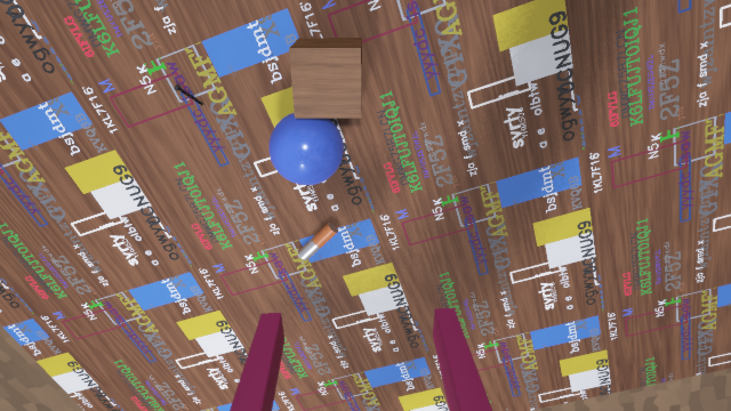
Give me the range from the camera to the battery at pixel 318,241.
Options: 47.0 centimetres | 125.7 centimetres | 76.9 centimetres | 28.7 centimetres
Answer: 47.0 centimetres
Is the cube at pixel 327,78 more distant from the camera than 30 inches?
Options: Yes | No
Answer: No
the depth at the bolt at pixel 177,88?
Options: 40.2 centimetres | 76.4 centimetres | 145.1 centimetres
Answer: 40.2 centimetres
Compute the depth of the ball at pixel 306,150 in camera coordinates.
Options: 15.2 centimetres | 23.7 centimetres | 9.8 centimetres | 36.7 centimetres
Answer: 36.7 centimetres
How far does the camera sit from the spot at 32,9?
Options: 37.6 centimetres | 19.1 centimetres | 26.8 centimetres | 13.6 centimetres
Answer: 37.6 centimetres
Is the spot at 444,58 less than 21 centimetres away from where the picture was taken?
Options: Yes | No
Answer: No
